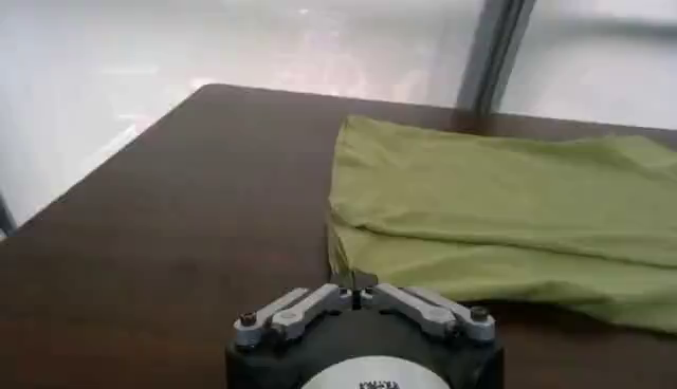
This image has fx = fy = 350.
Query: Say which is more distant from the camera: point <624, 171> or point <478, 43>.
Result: point <478, 43>
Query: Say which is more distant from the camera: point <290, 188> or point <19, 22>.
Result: point <19, 22>
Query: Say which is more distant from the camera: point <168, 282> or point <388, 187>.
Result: point <388, 187>
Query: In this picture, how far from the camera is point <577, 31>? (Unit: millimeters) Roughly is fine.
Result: 670 mm
